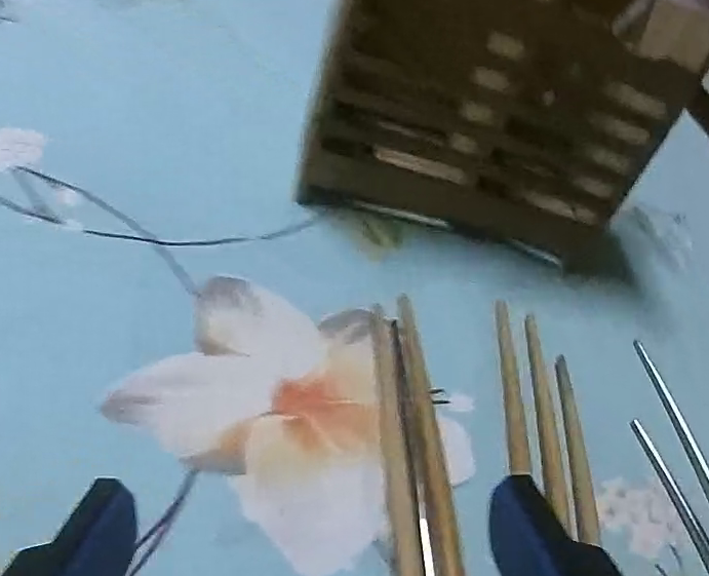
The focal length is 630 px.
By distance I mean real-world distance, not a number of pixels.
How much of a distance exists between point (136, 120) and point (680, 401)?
281mm

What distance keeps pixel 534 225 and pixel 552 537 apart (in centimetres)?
20.8

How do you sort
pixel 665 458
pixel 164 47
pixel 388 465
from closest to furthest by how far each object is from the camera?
pixel 388 465 < pixel 665 458 < pixel 164 47

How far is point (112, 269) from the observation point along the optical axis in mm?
211

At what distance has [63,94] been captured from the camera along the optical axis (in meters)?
0.27

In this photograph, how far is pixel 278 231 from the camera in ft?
0.82

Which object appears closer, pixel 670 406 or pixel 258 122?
pixel 670 406

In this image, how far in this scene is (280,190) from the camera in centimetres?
27.0

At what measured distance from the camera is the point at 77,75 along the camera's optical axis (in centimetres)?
28.8

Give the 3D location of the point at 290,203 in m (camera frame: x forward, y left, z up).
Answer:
(0.266, 0.027, 0.036)

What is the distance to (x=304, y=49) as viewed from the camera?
37.3 centimetres

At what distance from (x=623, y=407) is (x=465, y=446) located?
8.4cm

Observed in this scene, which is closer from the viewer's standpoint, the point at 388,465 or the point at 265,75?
the point at 388,465

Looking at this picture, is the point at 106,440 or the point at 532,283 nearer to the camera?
the point at 106,440

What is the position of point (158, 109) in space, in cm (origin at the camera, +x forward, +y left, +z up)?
(28.6, 9.3, 8.7)

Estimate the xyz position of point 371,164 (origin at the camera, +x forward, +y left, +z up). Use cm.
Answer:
(25.9, -0.7, 5.1)

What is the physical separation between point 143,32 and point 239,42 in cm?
5.8

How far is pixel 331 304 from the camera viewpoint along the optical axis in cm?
23.2

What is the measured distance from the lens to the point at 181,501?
0.16 meters

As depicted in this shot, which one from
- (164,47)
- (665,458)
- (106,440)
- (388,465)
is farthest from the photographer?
(164,47)

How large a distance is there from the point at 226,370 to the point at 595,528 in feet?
0.45

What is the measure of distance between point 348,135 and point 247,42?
155 millimetres

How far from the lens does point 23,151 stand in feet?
0.78
